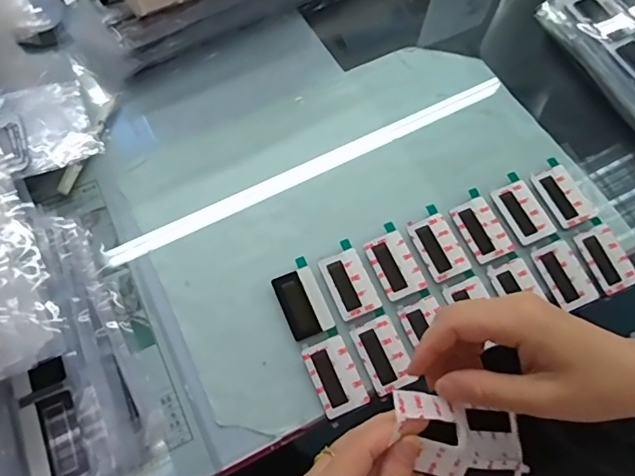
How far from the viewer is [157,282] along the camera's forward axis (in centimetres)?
40.7

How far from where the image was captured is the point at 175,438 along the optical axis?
0.364 m

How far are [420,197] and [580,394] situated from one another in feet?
0.702

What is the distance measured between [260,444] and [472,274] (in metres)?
0.214

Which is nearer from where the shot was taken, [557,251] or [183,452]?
[183,452]

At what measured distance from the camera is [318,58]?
1.628ft

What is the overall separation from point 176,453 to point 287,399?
3.52 inches

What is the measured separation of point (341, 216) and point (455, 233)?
0.319ft

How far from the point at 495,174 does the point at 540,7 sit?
0.632 feet

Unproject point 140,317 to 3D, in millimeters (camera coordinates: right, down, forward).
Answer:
(-142, 63, 394)

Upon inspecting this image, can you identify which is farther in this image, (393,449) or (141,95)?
(141,95)

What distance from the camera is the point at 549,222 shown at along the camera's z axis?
0.435 metres

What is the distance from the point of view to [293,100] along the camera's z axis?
480 millimetres

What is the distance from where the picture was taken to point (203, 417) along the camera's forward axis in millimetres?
373

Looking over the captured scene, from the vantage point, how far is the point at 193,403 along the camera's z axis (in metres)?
0.376

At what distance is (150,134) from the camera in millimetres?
460

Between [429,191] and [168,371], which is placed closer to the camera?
[168,371]

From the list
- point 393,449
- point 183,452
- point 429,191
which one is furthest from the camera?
point 429,191

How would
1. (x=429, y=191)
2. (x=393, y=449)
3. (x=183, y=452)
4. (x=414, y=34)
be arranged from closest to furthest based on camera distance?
(x=393, y=449), (x=183, y=452), (x=429, y=191), (x=414, y=34)

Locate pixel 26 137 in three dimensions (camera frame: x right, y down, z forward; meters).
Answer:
(-0.230, -0.079, 0.386)

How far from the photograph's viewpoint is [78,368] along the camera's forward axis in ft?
1.088

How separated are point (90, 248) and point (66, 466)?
170 mm

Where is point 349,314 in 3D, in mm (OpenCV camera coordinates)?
(25, 61, 397)
